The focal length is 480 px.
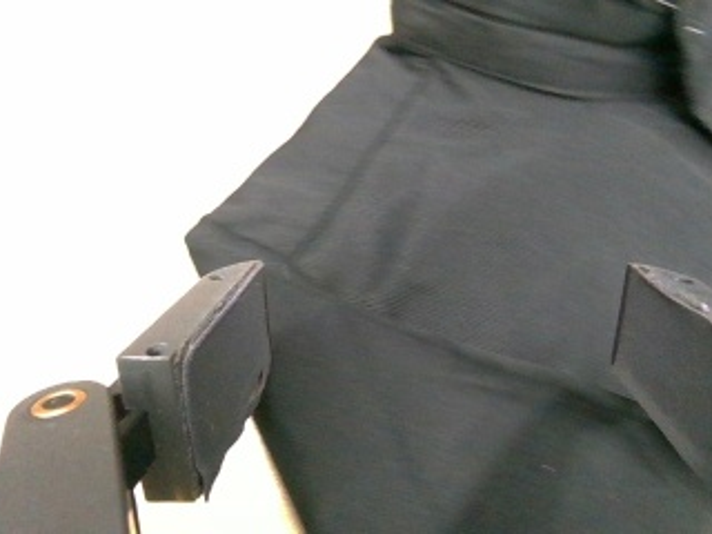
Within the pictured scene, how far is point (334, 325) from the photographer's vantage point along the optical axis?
4.83 inches

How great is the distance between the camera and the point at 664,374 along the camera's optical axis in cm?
7.8

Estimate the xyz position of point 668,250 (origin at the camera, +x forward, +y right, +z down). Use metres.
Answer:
(0.123, 0.085, -0.005)

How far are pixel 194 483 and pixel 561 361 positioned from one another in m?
0.08

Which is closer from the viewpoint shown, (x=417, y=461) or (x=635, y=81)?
(x=417, y=461)

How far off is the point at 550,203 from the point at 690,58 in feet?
0.26

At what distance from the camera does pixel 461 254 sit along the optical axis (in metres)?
0.13

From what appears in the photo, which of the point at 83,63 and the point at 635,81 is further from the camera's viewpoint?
the point at 83,63

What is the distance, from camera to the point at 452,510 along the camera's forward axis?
3.96 inches

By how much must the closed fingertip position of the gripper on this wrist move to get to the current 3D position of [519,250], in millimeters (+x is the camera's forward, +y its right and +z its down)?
(15, 24, -12)

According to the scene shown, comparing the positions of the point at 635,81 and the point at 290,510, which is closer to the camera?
the point at 290,510

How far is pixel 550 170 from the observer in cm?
13.8

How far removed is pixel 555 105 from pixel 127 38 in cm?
14.9

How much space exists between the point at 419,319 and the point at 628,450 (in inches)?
2.21

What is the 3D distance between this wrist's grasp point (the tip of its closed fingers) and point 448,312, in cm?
1.0

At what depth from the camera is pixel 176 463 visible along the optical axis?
0.227 feet

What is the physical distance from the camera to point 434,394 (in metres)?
0.11

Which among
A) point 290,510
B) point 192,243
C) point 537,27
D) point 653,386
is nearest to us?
point 653,386

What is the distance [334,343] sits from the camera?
121 millimetres

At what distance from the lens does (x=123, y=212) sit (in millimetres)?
143

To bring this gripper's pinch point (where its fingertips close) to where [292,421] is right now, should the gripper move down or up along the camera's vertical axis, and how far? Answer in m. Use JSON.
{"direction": "down", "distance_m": 0.028}

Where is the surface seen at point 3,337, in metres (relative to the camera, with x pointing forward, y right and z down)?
(0.128, -0.087, 0.017)

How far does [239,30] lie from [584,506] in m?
0.18

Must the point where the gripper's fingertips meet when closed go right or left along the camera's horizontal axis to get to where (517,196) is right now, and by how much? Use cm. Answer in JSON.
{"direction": "right", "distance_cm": 2.6}

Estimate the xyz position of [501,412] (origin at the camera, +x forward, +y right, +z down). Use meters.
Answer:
(0.109, 0.034, 0.034)

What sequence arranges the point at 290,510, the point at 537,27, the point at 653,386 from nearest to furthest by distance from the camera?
1. the point at 653,386
2. the point at 290,510
3. the point at 537,27

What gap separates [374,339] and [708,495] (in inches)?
2.99
